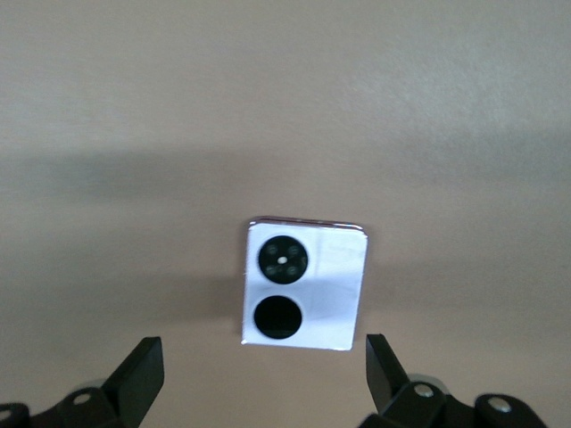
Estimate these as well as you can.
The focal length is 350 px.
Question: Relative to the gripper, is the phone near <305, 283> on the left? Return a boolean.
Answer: False

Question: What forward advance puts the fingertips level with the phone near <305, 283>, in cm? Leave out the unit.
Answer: 5.0

